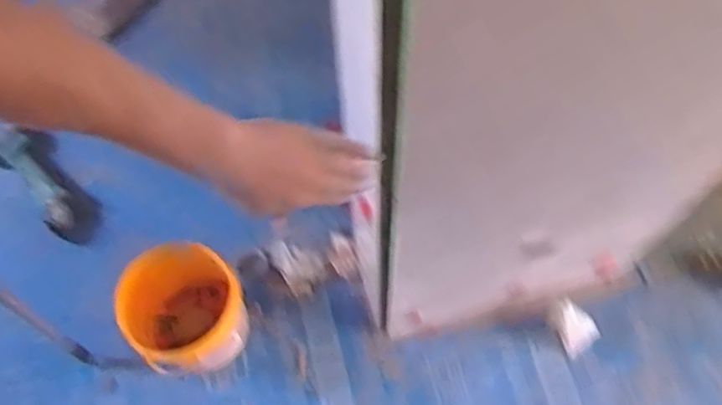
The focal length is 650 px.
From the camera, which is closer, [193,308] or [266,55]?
[193,308]

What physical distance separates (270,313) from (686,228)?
1.01m

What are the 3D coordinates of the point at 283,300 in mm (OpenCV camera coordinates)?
(-176, 223, 1469)

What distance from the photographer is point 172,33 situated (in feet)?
5.74

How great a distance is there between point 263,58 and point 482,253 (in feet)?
2.76

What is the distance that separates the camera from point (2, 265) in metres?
1.56

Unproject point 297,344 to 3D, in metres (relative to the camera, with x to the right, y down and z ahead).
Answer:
(-0.141, 0.315, 1.440)

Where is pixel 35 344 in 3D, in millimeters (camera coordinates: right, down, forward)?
(-711, 310, 1417)

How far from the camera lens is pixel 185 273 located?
1.27m

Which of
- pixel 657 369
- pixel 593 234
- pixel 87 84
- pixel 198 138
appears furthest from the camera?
pixel 657 369

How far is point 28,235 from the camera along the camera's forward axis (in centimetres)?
157.0

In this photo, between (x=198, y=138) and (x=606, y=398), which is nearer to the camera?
(x=198, y=138)

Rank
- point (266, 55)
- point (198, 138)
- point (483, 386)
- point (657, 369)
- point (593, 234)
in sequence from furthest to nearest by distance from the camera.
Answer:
point (266, 55) > point (657, 369) > point (483, 386) > point (593, 234) > point (198, 138)

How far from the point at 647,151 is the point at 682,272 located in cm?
65.9

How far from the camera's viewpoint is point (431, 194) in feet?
3.88

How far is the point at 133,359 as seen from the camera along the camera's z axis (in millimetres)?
1409

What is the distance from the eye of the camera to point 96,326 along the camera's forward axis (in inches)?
57.10

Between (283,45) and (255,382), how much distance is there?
0.87 m

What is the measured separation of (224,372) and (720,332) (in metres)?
1.13

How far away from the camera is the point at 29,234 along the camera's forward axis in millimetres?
1571

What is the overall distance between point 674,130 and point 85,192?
1.30 metres

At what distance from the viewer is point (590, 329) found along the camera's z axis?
1427 mm

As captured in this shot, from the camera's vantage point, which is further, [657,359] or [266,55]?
[266,55]
